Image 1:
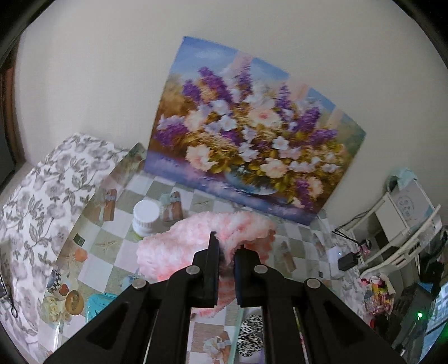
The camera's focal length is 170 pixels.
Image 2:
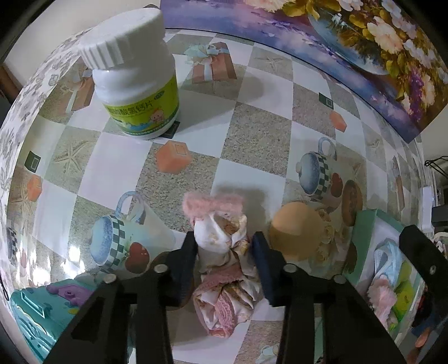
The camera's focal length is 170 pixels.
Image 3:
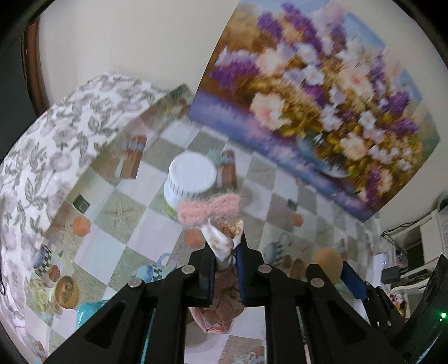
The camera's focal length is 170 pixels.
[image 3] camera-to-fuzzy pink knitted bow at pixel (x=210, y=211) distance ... 4 in
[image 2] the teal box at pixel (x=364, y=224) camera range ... 5 in
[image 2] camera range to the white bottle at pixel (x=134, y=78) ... 3 in
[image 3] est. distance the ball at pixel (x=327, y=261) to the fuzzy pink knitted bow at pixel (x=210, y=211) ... 5 in
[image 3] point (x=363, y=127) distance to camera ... 10 in
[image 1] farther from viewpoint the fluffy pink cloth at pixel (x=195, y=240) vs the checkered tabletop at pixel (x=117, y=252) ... the checkered tabletop
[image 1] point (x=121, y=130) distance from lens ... 19 in
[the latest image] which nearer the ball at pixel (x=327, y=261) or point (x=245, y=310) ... the ball at pixel (x=327, y=261)
